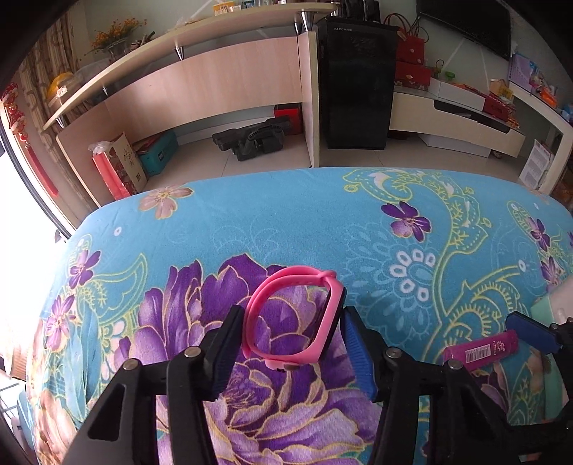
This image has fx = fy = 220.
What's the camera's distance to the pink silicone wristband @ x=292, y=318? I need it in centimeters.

Approximately 15 cm.

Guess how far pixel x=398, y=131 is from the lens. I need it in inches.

About 42 in from the camera.

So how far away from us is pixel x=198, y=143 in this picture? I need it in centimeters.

Around 126 cm.

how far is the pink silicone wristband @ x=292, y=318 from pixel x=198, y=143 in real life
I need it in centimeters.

Around 150 cm, point to point.

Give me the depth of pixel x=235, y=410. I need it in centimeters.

Pixel x=235, y=410 sits about 11 cm away.

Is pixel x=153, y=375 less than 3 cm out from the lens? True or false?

false

